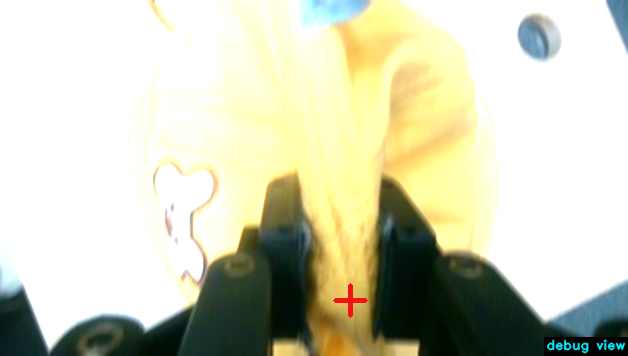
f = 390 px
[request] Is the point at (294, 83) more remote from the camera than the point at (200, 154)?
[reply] Nope.
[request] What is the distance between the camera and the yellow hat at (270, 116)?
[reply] 10.8 centimetres.
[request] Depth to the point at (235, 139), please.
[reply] 11.1 centimetres.
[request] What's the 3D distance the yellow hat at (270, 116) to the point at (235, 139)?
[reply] 1.3 centimetres.
